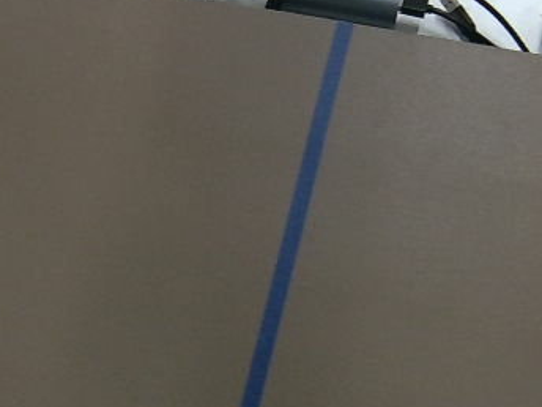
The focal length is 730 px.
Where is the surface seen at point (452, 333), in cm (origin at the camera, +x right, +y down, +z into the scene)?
(9.8, 7.0, 39.0)

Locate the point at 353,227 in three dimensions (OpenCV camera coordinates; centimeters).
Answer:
(4.6, 1.4, 40.6)

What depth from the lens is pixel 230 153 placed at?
1.381 ft

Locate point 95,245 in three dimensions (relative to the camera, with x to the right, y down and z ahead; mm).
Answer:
(-100, 24, 416)

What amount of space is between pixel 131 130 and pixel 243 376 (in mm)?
156

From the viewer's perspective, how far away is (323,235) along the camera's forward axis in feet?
1.334

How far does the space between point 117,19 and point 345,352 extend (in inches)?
9.45

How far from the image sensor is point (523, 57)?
420 millimetres

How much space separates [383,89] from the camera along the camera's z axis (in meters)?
0.422

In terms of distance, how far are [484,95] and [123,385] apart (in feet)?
0.853

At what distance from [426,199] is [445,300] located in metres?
0.057

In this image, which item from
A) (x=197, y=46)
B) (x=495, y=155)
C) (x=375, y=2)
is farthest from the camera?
(x=375, y=2)

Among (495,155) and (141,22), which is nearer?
(495,155)

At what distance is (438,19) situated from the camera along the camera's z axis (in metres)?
0.534

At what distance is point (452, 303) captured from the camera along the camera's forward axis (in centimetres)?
39.3

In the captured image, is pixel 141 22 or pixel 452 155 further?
pixel 141 22

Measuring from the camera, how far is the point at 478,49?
42.2 cm

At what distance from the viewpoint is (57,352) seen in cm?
40.4

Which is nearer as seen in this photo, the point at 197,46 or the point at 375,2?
the point at 197,46

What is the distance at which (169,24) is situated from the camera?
17.38 inches

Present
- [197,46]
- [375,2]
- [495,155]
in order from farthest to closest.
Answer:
1. [375,2]
2. [197,46]
3. [495,155]

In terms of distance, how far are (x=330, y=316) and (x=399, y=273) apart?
1.76 inches

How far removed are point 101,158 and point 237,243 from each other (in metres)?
0.095
